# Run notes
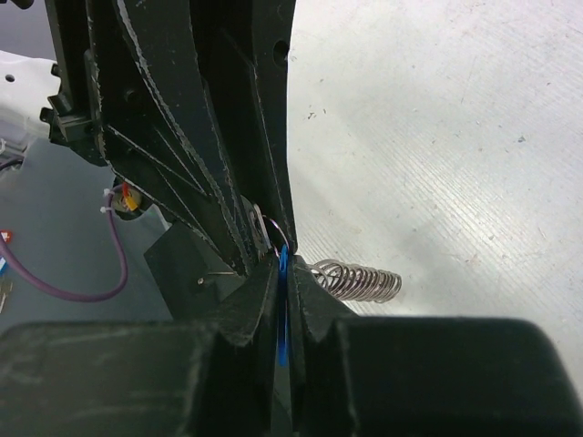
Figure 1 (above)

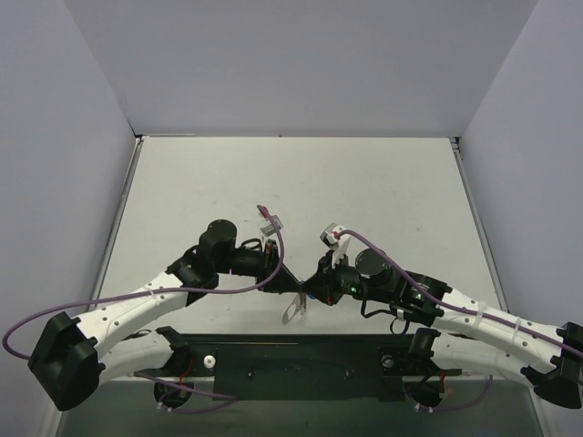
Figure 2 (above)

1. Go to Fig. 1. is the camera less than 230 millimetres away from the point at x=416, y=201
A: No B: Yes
A
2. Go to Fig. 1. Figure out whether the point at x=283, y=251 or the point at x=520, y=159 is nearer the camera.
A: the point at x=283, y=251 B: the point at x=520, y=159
A
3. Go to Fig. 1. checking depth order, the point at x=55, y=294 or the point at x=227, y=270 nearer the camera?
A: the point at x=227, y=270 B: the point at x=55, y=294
A
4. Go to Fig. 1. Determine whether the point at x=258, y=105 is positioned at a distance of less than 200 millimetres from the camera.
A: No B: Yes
B
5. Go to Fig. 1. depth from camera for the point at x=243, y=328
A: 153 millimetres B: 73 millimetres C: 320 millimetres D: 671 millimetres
B
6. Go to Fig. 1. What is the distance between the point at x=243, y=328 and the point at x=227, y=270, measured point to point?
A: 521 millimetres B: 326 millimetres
B
